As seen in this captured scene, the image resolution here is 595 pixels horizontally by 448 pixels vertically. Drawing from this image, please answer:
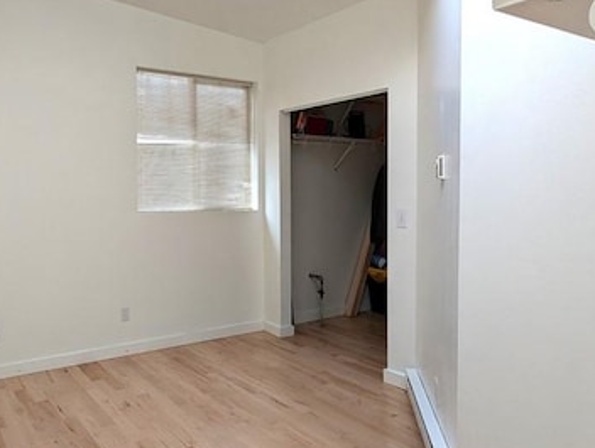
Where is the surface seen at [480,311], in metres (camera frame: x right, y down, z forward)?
(0.71, 0.34, 2.09)

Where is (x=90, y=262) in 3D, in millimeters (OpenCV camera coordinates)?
(-1650, 305, 3607)

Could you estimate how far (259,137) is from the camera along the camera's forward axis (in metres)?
4.62

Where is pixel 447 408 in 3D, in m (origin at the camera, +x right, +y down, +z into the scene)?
(0.68, 0.87, 2.50)

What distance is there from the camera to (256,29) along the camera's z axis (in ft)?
13.8

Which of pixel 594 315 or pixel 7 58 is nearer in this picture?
pixel 594 315

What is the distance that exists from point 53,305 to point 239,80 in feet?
8.44

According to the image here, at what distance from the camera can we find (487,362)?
6.82 feet

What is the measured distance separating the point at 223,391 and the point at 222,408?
10.2 inches

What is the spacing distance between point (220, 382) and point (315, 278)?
1.99 meters

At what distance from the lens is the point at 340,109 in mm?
5239

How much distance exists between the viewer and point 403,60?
340cm

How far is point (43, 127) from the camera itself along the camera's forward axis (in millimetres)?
3313

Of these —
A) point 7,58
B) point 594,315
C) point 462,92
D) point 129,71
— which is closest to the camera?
point 594,315

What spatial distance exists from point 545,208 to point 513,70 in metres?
0.53

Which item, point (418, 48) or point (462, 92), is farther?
point (418, 48)

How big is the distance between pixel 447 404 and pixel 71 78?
3278 millimetres

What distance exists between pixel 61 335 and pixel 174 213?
4.37ft

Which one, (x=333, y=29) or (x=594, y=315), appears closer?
(x=594, y=315)

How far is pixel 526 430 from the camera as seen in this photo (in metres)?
1.97

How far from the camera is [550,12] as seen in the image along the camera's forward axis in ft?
3.76

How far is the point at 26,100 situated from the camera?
3222mm

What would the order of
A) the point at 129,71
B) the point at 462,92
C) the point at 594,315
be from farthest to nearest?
the point at 129,71, the point at 462,92, the point at 594,315
